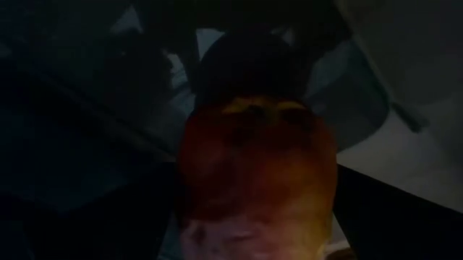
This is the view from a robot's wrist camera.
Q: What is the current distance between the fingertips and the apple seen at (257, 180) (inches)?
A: I'd put it at 1.4 inches.
